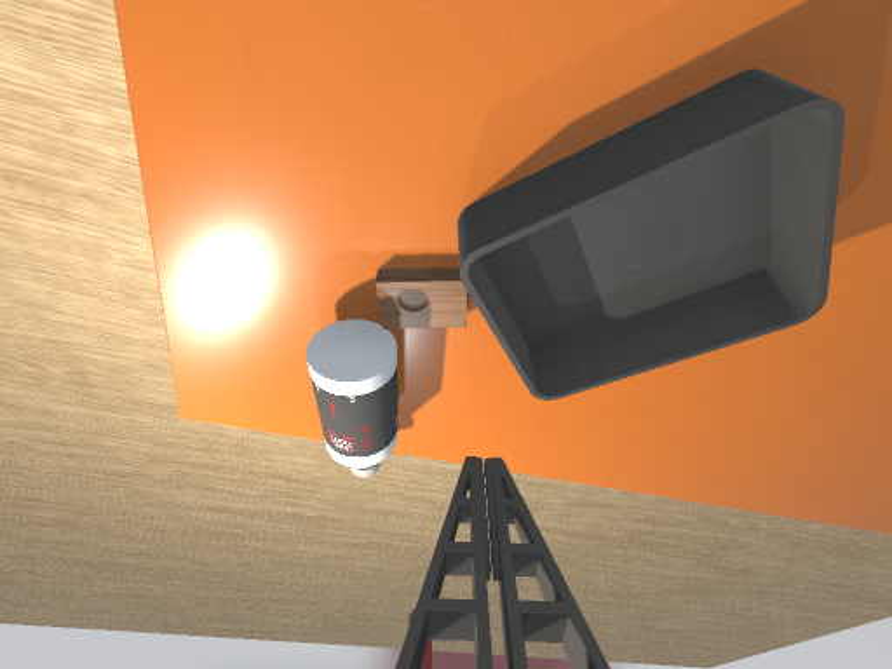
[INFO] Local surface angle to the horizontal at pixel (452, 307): 0 deg
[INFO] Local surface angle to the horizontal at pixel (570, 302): 0 deg
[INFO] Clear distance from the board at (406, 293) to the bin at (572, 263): 0.007 meters
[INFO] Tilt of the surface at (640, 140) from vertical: 0 deg
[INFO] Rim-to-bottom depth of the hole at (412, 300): 0.004 meters
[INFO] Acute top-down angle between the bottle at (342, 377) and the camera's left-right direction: 86 deg
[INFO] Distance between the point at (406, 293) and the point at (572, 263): 0.120 meters
